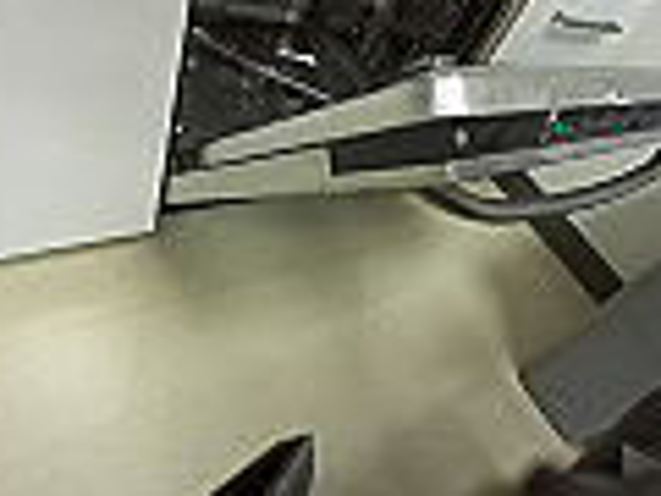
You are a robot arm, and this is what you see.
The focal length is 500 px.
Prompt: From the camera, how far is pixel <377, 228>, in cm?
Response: 132.0 centimeters.

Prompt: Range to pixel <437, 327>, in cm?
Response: 118.2 centimeters.

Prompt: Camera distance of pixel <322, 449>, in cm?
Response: 91.7 centimeters.

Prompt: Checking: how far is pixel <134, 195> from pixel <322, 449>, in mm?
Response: 551 millimeters.

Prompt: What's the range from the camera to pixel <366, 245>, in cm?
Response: 126.6 centimeters.

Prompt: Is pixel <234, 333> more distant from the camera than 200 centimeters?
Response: No.

